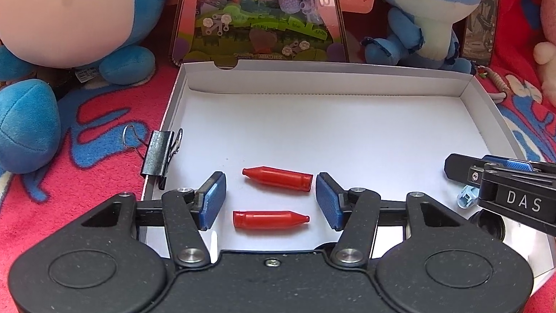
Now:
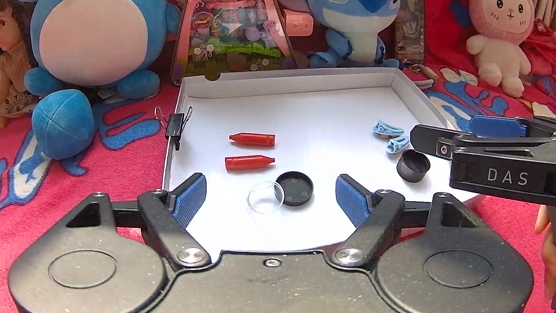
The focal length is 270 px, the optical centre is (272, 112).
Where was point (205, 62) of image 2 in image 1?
[218, 38]
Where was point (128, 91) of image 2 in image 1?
[111, 76]
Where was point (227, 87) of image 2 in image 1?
[244, 80]
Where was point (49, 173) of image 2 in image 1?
[10, 191]
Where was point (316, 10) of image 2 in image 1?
out of view
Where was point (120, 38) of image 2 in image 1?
[94, 5]
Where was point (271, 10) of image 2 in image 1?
out of view
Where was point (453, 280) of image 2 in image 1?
on the gripper
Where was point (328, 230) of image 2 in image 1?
out of view
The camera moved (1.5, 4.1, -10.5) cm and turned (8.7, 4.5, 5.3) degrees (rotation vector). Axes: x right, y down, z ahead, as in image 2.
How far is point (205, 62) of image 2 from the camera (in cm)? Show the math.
Same point in image 1: (218, 38)
Lens distortion: small
With the camera's turn undone = (218, 38) rotated by (-8.7, -4.5, -5.3) degrees = (193, 86)
Disparity in y = 86 - 62 = 24 px
Pixels from centre = 86 - 112 = -26 px
Depth = (focal length * move down - pixels from centre * move ahead) / disparity = (270 * 4.1 - (-26) * (-10.5)) / 24 = (1107 - 273) / 24 = 834 / 24 = 34.8 cm
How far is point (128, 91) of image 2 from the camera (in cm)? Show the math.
Same point in image 1: (111, 76)
Lens distortion: too large to triangulate
Depth by eye: about 32.3 cm
